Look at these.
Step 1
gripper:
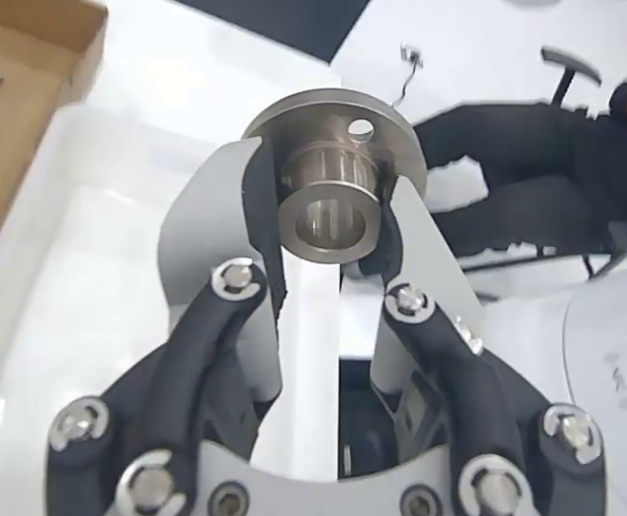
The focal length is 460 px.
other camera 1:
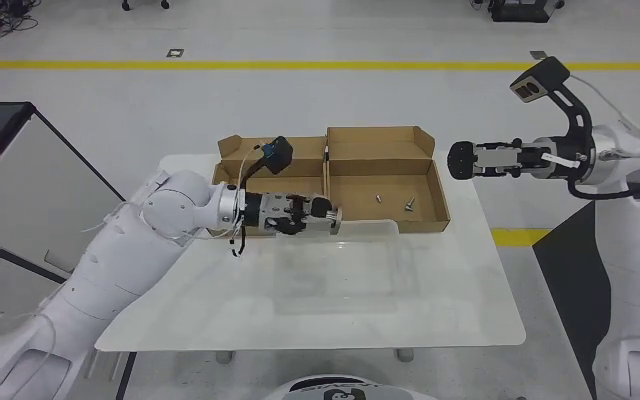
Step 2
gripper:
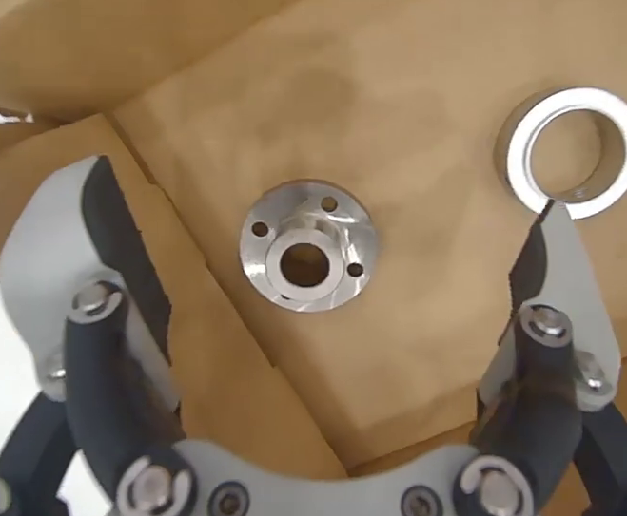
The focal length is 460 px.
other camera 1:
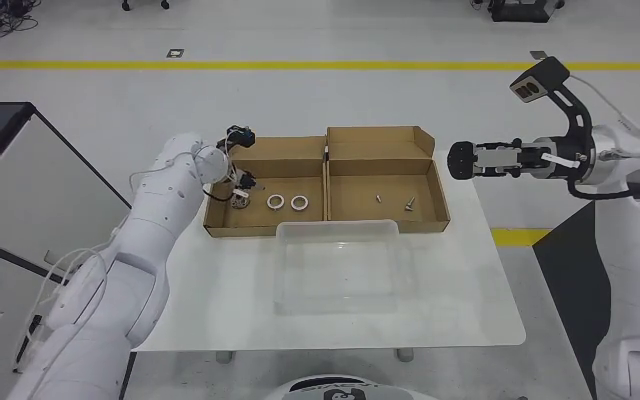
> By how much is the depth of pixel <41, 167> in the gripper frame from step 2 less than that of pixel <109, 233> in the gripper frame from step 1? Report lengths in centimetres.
25.1 cm
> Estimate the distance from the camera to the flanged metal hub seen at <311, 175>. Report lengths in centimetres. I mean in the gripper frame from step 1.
11.9 cm
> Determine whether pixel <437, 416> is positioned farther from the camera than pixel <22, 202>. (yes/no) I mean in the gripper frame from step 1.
No
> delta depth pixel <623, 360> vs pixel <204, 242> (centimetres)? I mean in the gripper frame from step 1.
23.2 cm
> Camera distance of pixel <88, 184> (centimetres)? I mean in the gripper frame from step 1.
40.4 cm
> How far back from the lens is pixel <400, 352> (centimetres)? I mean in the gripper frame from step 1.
9.2 cm
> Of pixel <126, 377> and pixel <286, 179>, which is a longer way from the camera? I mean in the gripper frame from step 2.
Pixel <286, 179>
